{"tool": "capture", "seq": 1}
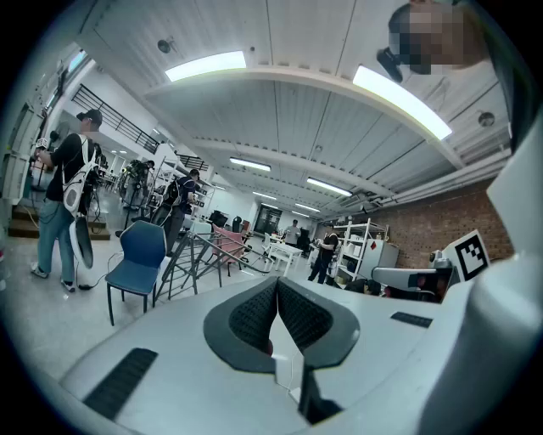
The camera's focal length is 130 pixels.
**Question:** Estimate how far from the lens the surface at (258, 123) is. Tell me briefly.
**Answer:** 2.09 m or so.

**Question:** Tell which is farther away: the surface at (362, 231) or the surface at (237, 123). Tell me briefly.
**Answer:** Farther: the surface at (362, 231)

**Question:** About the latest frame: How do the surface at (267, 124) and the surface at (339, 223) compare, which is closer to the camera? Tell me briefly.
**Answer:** Going with the surface at (267, 124).

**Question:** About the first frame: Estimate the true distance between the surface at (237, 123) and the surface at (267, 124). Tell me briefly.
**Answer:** I get 0.65 m.

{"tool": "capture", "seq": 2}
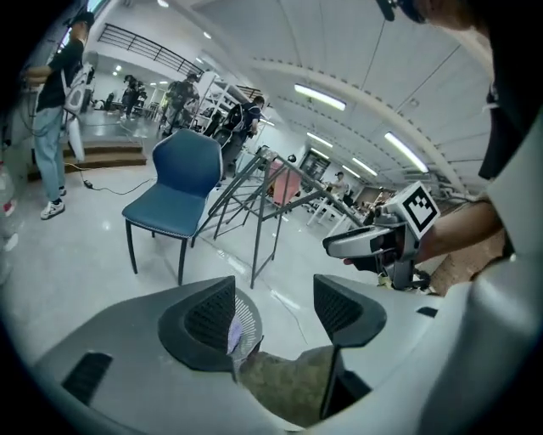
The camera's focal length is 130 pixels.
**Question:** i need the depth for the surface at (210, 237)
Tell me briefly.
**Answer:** 1.11 m or so.

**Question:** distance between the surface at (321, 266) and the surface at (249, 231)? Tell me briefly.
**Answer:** Best guess: 1.09 m.

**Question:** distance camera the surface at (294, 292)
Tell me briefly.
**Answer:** The camera is 1.05 m from the surface at (294, 292).

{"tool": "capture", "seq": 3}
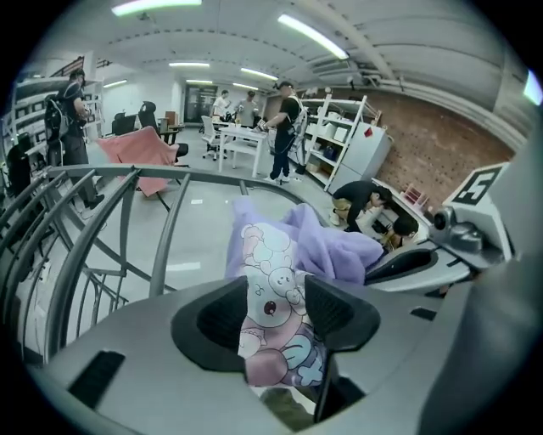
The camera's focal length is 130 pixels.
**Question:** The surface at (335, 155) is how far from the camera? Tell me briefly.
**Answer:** About 2.44 m from the camera.

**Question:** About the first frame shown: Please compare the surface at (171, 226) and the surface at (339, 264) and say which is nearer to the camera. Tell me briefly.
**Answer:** The surface at (171, 226) is in front.

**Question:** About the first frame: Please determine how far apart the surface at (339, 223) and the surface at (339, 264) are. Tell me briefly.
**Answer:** The distance is about 1.69 m.

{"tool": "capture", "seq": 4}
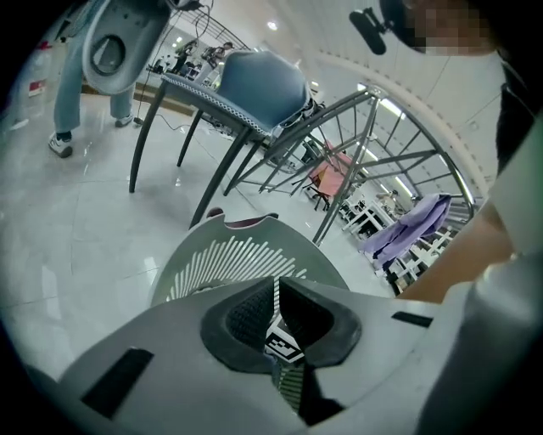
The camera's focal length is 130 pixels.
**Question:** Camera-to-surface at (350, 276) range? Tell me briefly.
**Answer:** It's about 1.06 m away.

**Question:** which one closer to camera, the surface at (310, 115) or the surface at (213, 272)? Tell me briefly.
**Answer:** It looks like the surface at (213, 272) is nearer.

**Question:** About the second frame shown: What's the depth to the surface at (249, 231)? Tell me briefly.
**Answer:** Its depth is about 1.51 m.

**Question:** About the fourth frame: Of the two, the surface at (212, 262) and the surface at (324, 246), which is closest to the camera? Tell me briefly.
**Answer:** The surface at (212, 262) is the nearer one.

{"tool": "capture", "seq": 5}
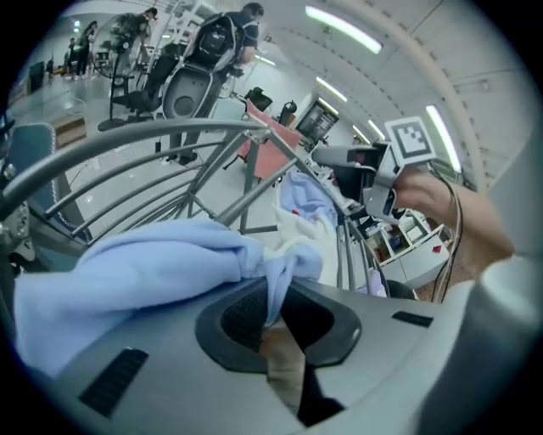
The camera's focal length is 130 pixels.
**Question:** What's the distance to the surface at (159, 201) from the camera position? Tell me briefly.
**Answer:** It's 0.84 m away.

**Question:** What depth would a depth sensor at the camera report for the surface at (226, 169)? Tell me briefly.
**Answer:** Depth: 1.56 m.

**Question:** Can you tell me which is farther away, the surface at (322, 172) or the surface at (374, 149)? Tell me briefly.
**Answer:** The surface at (322, 172) is more distant.

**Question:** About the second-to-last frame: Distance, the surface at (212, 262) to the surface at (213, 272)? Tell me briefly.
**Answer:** The distance is about 0.05 m.

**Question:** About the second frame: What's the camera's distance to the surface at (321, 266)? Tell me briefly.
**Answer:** Roughly 1.64 m.

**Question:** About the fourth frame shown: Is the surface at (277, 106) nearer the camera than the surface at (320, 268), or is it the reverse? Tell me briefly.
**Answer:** The surface at (320, 268) is closest.

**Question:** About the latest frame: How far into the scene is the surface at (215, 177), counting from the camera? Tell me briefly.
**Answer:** The depth is 1.37 m.

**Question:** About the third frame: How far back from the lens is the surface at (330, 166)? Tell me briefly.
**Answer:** Estimated at 2.80 m.

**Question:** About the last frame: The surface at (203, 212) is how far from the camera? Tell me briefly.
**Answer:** I'd estimate 1.03 m.

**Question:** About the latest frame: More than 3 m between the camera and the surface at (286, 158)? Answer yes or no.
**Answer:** no

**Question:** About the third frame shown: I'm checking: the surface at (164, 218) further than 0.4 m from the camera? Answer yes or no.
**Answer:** yes

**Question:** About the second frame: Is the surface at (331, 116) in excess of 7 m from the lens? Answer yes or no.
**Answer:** no

